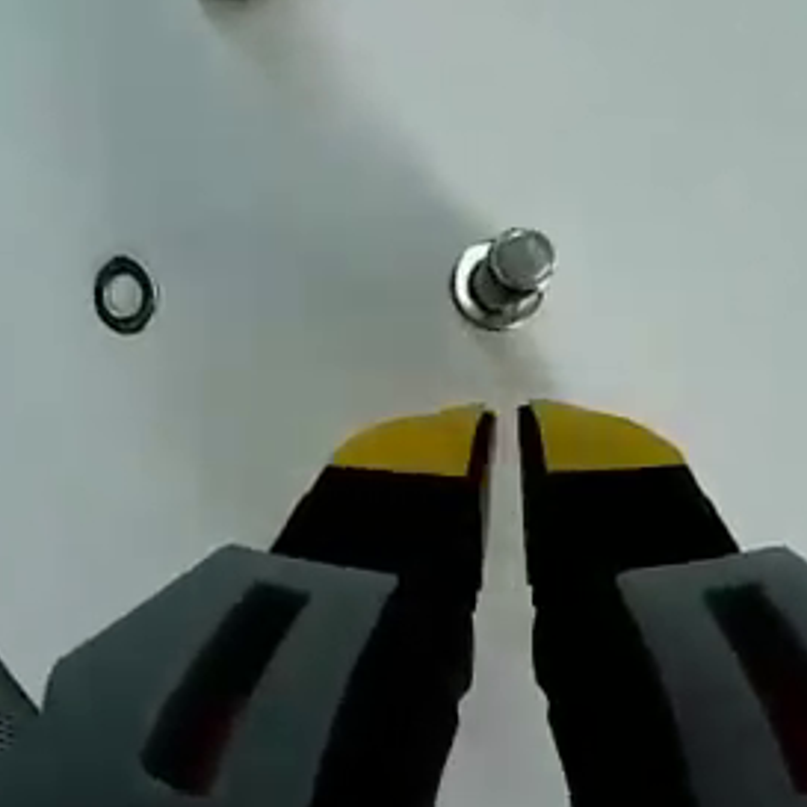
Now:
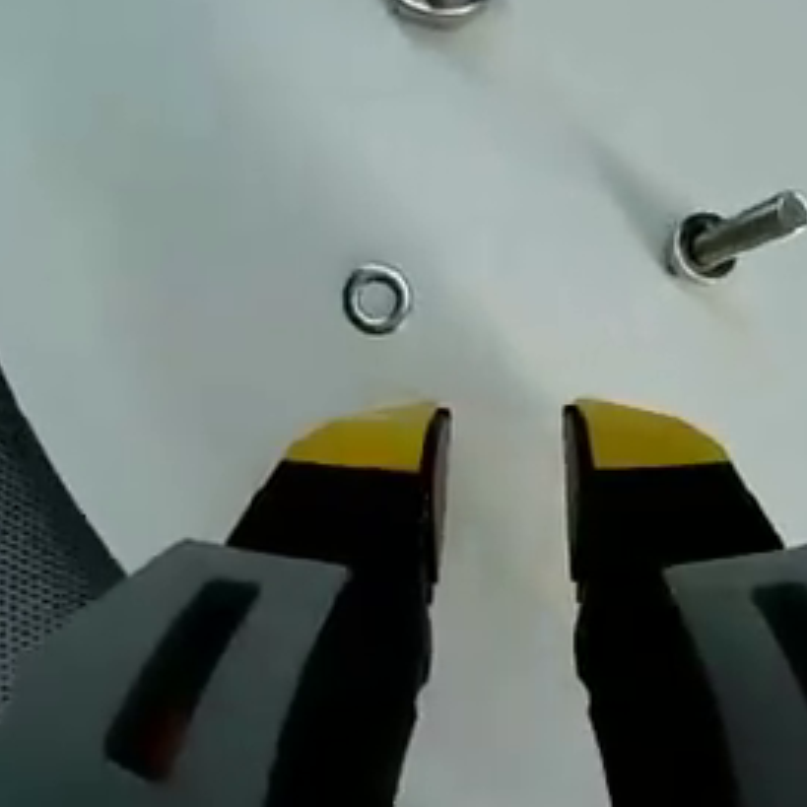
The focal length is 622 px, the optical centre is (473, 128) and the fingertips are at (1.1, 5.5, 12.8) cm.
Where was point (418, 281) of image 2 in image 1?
[165, 278]
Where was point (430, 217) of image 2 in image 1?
[188, 209]
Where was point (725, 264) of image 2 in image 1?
[524, 306]
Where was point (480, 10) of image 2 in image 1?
out of view
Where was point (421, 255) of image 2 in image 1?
[174, 253]
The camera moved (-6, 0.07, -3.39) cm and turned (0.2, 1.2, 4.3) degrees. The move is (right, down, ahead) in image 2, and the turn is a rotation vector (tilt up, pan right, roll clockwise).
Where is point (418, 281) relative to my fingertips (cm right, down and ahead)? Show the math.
In image 1: (165, 278)
Lens distortion: too large to triangulate
Depth by eye ≈ 17.0 cm
Right of the camera ≈ -1.6 cm
Down from the camera ≈ 4.3 cm
Offset = (right, down, depth) - fingertips = (-1.6, 4.3, 17.0) - (1.1, 5.5, 12.8) = (-2.7, -1.2, 4.2) cm
Is that point where the fingertips would close? no
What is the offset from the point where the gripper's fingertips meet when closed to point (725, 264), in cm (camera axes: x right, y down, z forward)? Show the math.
In image 1: (524, 306)
Lens distortion: too large to triangulate
Depth by eye ≈ 16.6 cm
Right of the camera ≈ 7.3 cm
Down from the camera ≈ 3.9 cm
Offset = (right, down, depth) - fingertips = (7.3, 3.9, 16.6) - (1.1, 5.5, 12.8) = (6.2, -1.6, 3.8) cm
Is that point where the fingertips would close? no
